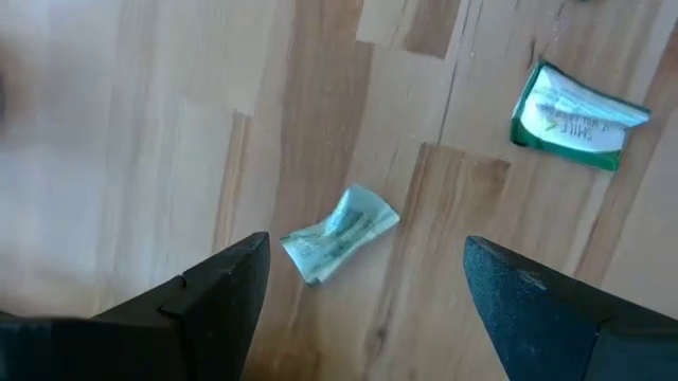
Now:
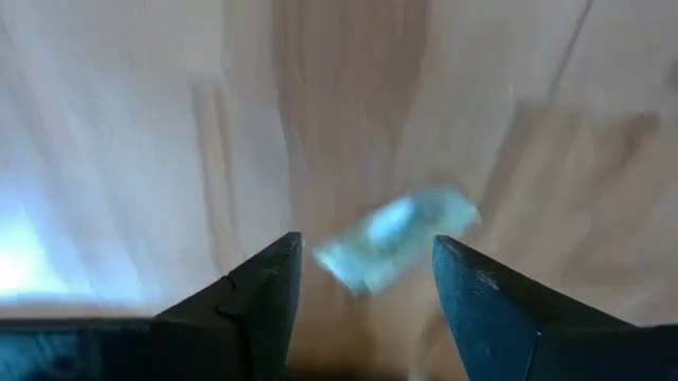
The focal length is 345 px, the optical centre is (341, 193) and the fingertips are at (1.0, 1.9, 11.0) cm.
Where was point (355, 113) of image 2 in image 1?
[324, 143]
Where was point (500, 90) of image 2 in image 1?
[408, 135]
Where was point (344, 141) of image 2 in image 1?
[316, 160]
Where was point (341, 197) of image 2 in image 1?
[309, 202]
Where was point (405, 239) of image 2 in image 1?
[350, 237]
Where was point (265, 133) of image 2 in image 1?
[269, 149]
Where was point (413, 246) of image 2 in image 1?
[356, 244]
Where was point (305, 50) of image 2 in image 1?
[301, 99]
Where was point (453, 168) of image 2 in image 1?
[384, 187]
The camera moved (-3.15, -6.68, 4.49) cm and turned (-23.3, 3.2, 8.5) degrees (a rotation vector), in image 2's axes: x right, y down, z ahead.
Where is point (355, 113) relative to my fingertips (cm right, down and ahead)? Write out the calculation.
Same point in image 1: (324, 143)
Lens distortion: small
Corrected for the turn = (324, 143) rotated by (23.3, -3.2, -8.5) degrees = (280, -14)
Parallax in y = -14 − 113 = -127 px
Pixels from centre = -14 − 193 = -207 px
Depth = (focal length × move down − pixels from centre × move ahead) ÷ parallax = (345 × (-6.68) − (-207) × 4.49) ÷ (-127) = (-2304.6 − (-929.43)) ÷ (-127) = -1375.17 ÷ (-127) = 10.8 cm
Right of the camera = (x − centre x) × depth ÷ focal length = (355 − 341) × 10.8 ÷ 345 = 0.4 cm
Down from the camera = (y − centre y) × depth ÷ focal length = (113 − 193) × 10.8 ÷ 345 = -2.5 cm
Offset = (right, down, depth) − fingertips = (0.4, -2.5, 10.8) − (1.0, 1.9, 11.0) = (-0.6, -4.4, -0.2) cm
Between the fingers? no
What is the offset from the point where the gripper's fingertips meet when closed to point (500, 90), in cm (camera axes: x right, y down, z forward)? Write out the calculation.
Same point in image 1: (408, 135)
Lens distortion: small
Corrected for the turn = (408, 135) rotated by (23.3, -3.2, -8.5) degrees = (376, -38)
Parallax in y = -38 − 90 = -128 px
Pixels from centre = -38 − 193 = -231 px
Depth = (focal length × move down − pixels from centre × move ahead) ÷ parallax = (345 × (-6.68) − (-231) × 4.49) ÷ (-128) = (-2304.6 − (-1037.19)) ÷ (-128) = -1267.41 ÷ (-128) = 9.9 cm
Right of the camera = (x − centre x) × depth ÷ focal length = (500 − 341) × 9.9 ÷ 345 = 4.6 cm
Down from the camera = (y − centre y) × depth ÷ focal length = (90 − 193) × 9.9 ÷ 345 = -3.0 cm
Offset = (right, down, depth) − fingertips = (4.6, -3.0, 9.9) − (1.0, 1.9, 11.0) = (3.6, -4.9, -1.1) cm
Between the fingers? no
